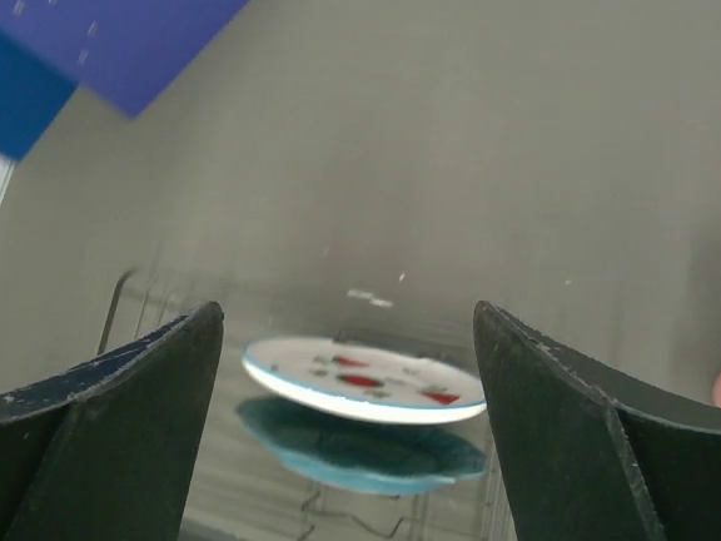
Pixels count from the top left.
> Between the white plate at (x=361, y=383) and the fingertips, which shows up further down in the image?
the white plate at (x=361, y=383)
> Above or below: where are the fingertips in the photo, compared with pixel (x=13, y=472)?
above
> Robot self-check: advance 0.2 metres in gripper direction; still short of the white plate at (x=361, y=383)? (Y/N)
N
